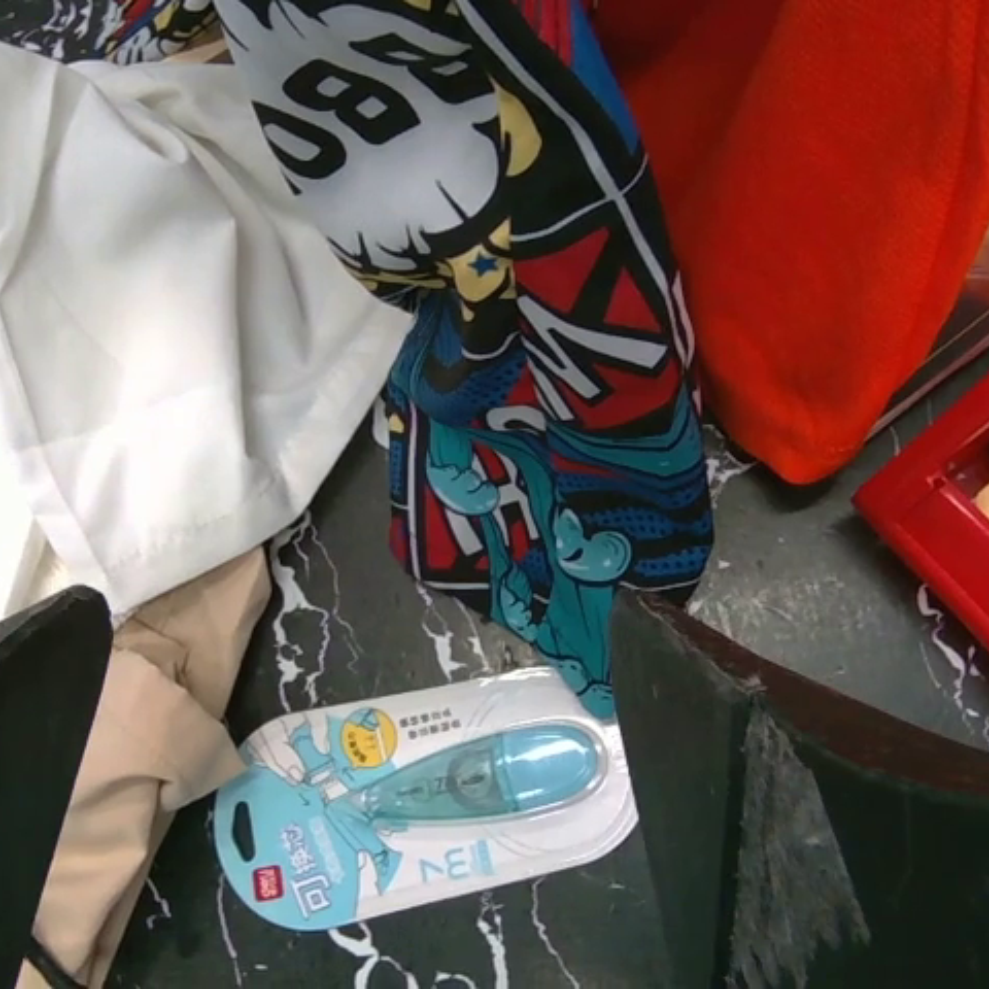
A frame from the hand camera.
Operator: What's the spacing between the jaw tips and the white cloth near (91,289)? Tell me briefly.
Robot: Something like 239 millimetres.
